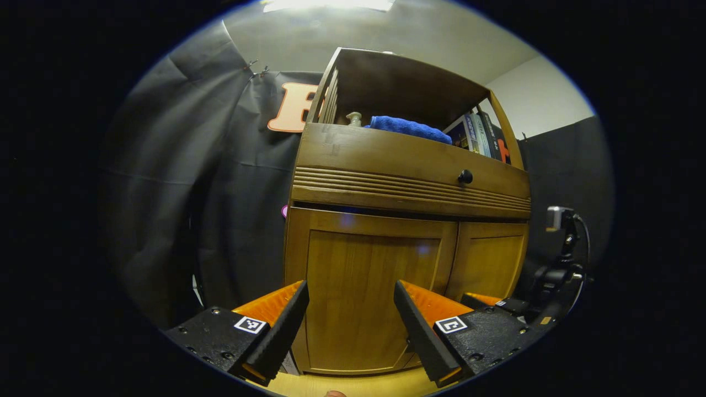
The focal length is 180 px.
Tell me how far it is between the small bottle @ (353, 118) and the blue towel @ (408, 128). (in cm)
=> Close to 26 cm.
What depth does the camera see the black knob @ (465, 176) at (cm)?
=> 25 cm, roughly.
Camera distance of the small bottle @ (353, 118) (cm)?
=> Estimated at 50 cm.
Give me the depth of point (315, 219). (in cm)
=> Around 24 cm.
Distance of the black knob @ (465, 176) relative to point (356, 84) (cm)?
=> The distance is about 55 cm.
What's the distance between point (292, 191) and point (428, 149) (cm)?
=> Looks like 23 cm.
